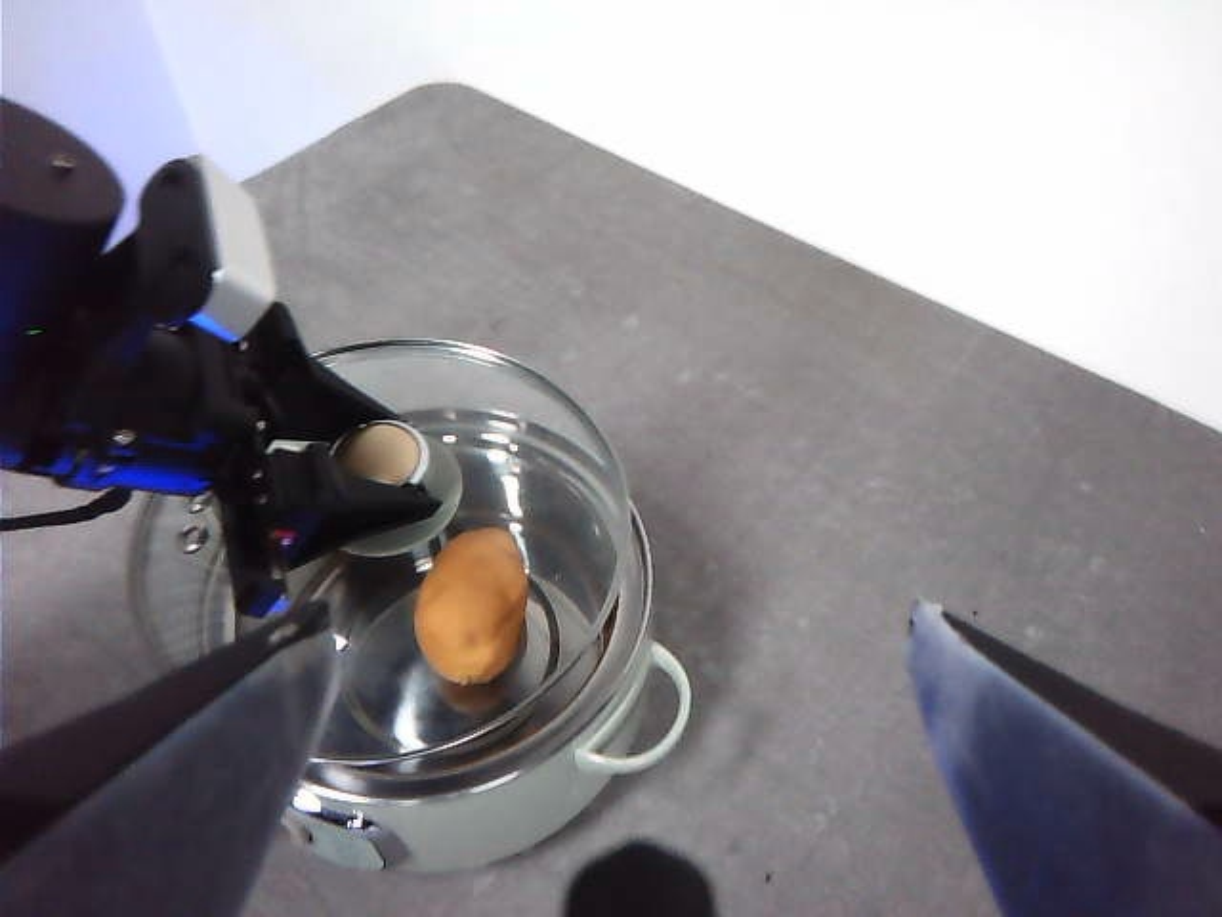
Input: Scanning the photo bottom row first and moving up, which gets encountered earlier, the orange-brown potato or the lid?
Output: the orange-brown potato
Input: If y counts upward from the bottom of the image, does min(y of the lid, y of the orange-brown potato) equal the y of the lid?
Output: no
